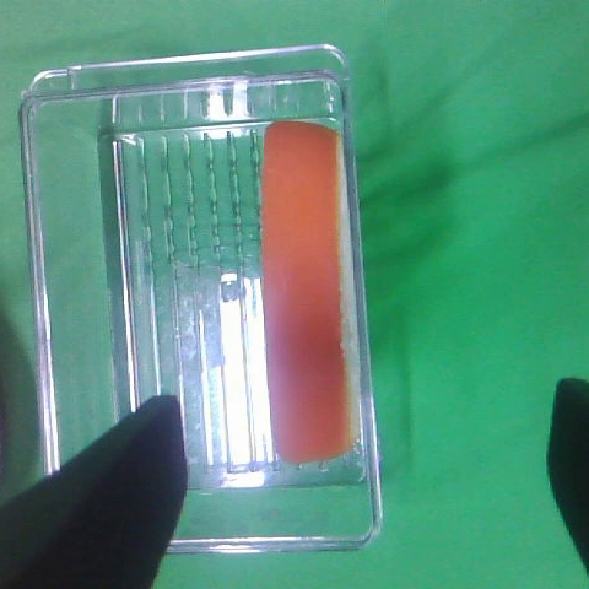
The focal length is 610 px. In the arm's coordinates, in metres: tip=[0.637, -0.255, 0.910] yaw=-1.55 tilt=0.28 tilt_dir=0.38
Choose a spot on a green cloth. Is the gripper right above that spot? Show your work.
Green cloth: at (555, 147)
Going straight down, the gripper lands at: (384, 300)
Error right in the picture ≈ 0.078 m
Error up in the picture ≈ 0.071 m
Picture right, in the arm's axes = (cos(yaw), sin(yaw)) = (cos(-1.55), sin(-1.55)) = (0.021, -1.000)
Picture up, in the arm's axes = (-sin(yaw), cos(yaw)) = (1.000, 0.021)
Move = error right × picture right + error up × picture up = 0.078 × (0.021, -1.000) + 0.071 × (1.000, 0.021) = (0.073, -0.077) m
Goal = tip + move = (0.637, -0.255) + (0.073, -0.077) = (0.710, -0.332) m
Length of the move = √(0.073² + (-0.077)²) = 0.106 m
Lined up (within 0.02 m)? 0.106 ≥ 0.02, so no
